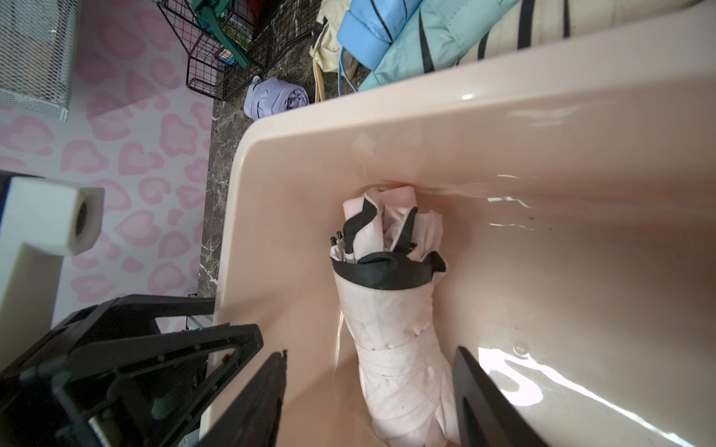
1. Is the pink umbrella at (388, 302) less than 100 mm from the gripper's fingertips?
Yes
